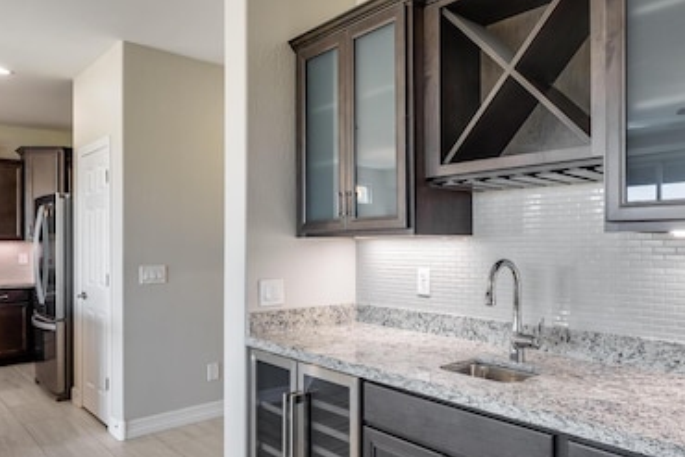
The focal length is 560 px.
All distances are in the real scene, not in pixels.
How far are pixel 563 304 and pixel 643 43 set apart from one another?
0.95 metres

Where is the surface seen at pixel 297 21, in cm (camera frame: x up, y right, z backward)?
(101, -21, -279)

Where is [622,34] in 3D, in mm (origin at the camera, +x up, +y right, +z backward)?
(539, 781, -1483)

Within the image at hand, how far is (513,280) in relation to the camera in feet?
6.90

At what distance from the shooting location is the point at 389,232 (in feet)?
7.25

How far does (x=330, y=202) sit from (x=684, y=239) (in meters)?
1.44

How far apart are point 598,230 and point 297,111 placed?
4.95ft

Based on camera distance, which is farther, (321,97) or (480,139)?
(321,97)

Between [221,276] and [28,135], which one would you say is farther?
[28,135]

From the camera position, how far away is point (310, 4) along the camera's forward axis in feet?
9.39

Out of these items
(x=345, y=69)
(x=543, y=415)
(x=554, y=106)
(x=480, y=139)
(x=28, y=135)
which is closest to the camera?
(x=543, y=415)

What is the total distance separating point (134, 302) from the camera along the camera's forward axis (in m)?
3.96

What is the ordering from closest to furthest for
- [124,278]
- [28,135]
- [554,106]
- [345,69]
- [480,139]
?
1. [554,106]
2. [480,139]
3. [345,69]
4. [124,278]
5. [28,135]

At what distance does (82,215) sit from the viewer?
15.5 feet

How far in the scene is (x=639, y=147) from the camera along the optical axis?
144 cm

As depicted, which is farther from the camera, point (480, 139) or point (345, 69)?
point (345, 69)

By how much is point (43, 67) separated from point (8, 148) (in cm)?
266

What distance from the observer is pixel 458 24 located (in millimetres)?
2103

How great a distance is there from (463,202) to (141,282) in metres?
2.57

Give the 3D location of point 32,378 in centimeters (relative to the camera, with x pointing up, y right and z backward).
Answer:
(-145, -293, -571)

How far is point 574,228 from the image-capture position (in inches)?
77.1

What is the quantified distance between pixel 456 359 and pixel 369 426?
396 mm

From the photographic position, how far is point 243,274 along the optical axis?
8.34ft
